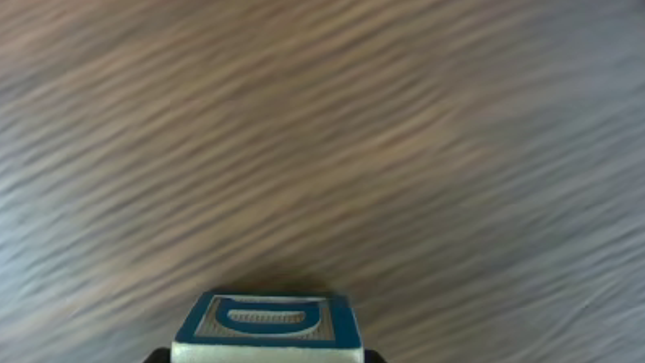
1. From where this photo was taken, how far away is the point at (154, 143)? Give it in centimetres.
10.3
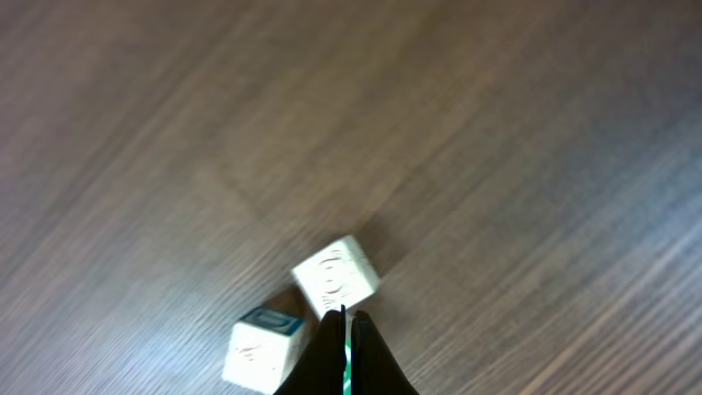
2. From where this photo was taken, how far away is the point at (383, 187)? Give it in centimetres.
20.0
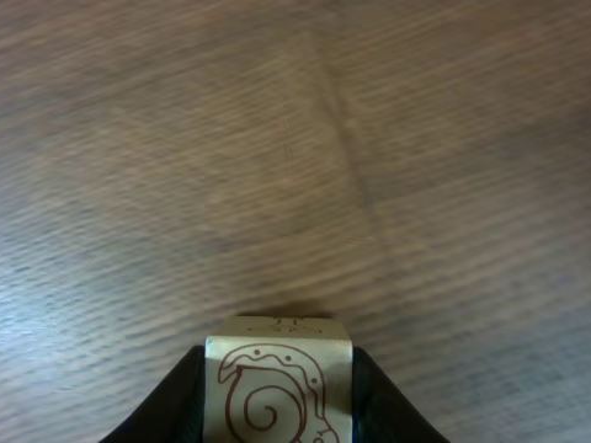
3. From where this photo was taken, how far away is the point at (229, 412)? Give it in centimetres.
8.0
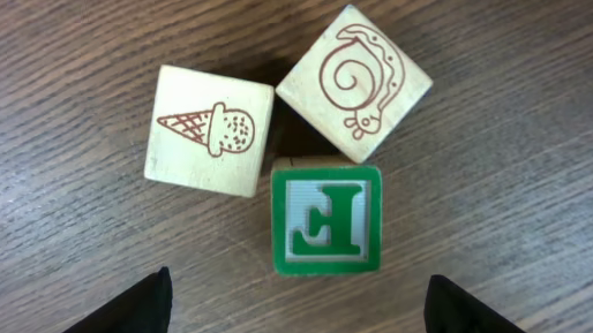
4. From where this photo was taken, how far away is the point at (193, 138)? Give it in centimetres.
9.7
